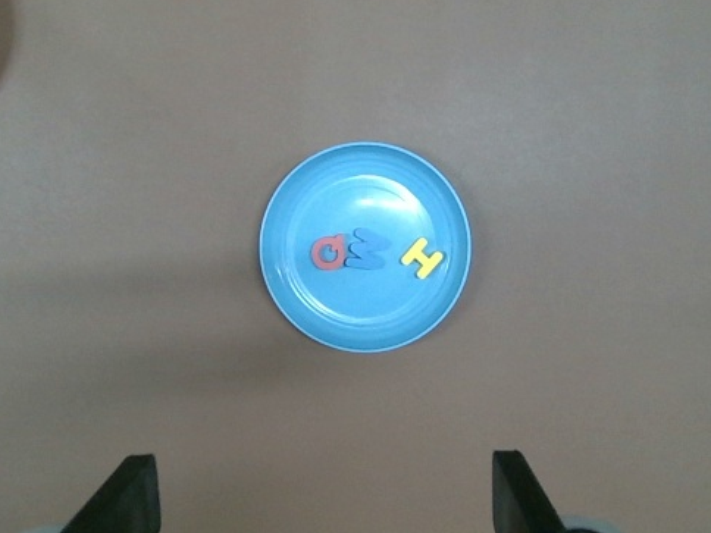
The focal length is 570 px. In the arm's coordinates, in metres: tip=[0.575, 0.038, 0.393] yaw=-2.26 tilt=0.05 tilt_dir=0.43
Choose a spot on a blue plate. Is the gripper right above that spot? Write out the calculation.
Blue plate: at (366, 244)
Going straight down, the gripper lands at: (368, 277)
Gap right in the image ≈ -0.001 m
Gap up in the image ≈ 0.033 m
Image right, in the arm's axes = (cos(yaw), sin(yaw)) = (cos(-2.26), sin(-2.26)) = (-0.636, -0.772)
Image up, in the arm's axes = (-sin(yaw), cos(yaw)) = (0.772, -0.636)
Move = gap right * image right + gap up * image up = -0.001 * (-0.636, -0.772) + 0.033 * (0.772, -0.636) = (0.026, -0.020) m
Goal = tip + move = (0.575, 0.038) + (0.026, -0.020) = (0.601, 0.018) m
Length of the move = sqrt(0.026^2 + (-0.020)^2) = 0.033 m
Lined up (within 0.02 m)? 0.033 >= 0.02, so no
